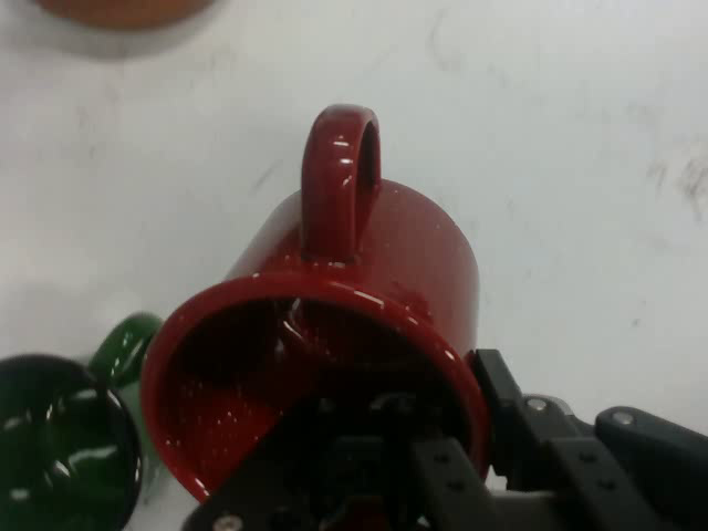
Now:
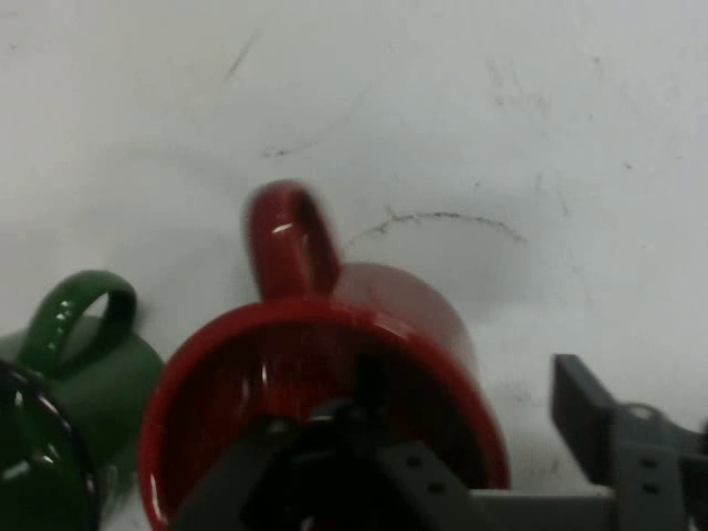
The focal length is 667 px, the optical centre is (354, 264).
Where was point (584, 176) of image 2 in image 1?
[504, 273]
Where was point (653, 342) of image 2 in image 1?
[549, 396]
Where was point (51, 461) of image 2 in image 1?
[68, 478]
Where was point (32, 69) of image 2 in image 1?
[105, 164]
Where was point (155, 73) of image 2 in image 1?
[201, 176]
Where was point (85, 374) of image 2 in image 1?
[132, 391]
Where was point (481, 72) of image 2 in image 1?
[436, 197]
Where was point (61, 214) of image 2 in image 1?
[111, 273]
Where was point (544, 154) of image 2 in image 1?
[477, 256]
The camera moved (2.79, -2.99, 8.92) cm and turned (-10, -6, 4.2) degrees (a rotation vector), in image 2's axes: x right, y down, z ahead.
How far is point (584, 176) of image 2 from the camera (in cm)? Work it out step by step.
Same point in image 1: (504, 273)
Lens distortion: small
With the camera's turn undone = (504, 273) rotated by (10, 6, -4.2) degrees = (578, 140)
Parallax in y = 140 - 176 = -36 px
Pixels from centre = 140 - 264 = -124 px
Depth = (focal length · move down - pixels from centre · move ahead) / parallax = (667 · (-2.99) - (-124) · 8.92) / (-36) = (-1994.33 - (-1106.08)) / (-36) = -888.25 / (-36) = 24.7 cm
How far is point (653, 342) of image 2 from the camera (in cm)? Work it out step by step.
Same point in image 1: (549, 396)
Lens distortion: small
With the camera's turn undone = (549, 396) rotated by (10, 6, -4.2) degrees = (629, 263)
Parallax in y = 263 - 342 = -79 px
Pixels from centre = 263 - 264 = -1 px
Depth = (focal length · move down - pixels from centre · move ahead) / parallax = (667 · (-2.99) - (-1) · 8.92) / (-79) = (-1994.33 - (-8.92)) / (-79) = -1985.41 / (-79) = 25.1 cm
